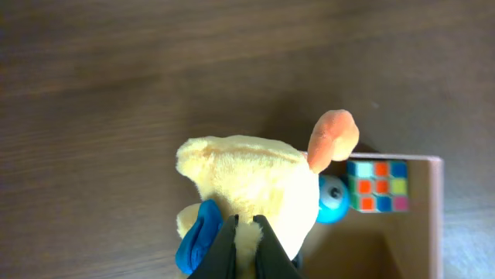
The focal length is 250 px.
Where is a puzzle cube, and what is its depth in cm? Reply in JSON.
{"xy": [377, 177], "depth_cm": 28.2}
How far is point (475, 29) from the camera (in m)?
0.342
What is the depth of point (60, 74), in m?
0.352
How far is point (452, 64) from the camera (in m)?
0.341
